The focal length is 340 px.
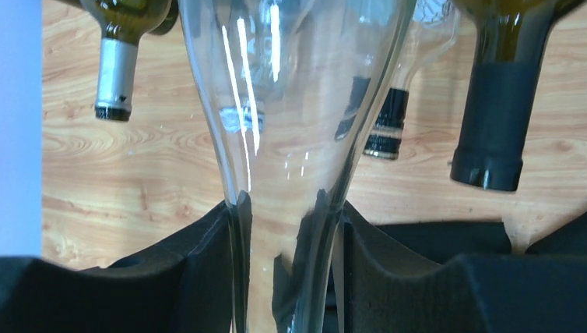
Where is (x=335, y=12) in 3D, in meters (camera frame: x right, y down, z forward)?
(0.013, -0.047, 0.101)

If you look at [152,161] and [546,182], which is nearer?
[546,182]

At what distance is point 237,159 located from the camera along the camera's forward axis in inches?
4.22

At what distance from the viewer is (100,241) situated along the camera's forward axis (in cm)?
58.4

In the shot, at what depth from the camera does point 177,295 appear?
61 mm

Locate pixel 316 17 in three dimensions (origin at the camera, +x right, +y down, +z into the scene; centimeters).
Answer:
(0.7, -4.6, 10.1)

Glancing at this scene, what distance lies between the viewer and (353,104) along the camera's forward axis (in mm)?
105

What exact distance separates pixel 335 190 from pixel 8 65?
0.827 metres

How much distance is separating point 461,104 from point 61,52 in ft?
2.300

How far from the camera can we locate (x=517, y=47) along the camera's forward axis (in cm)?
13.8

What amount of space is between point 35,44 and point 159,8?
600 millimetres

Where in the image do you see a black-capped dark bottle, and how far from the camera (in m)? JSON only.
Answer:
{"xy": [494, 121], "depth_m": 0.144}

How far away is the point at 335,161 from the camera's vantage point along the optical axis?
0.349 ft

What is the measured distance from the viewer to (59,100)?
25.29 inches

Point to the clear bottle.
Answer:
[300,89]

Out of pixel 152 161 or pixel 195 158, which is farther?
pixel 152 161

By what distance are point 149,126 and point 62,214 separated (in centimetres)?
29.8

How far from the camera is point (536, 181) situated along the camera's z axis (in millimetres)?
271

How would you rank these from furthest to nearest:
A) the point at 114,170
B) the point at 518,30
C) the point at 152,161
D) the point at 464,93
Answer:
1. the point at 114,170
2. the point at 152,161
3. the point at 464,93
4. the point at 518,30
